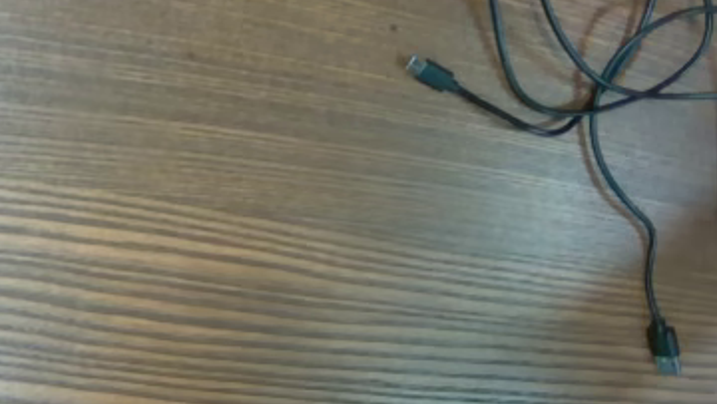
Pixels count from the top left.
**Question:** Estimate the distance from the camera to the spot at pixel 331,255.
**Answer:** About 31.2 cm

**Question:** At what distance from the camera does the spot at pixel 580,241 appear?
**Answer:** About 36.4 cm

**Question:** Check if the spot at pixel 138,36 is closer to camera than the spot at pixel 413,243.
**Answer:** Yes

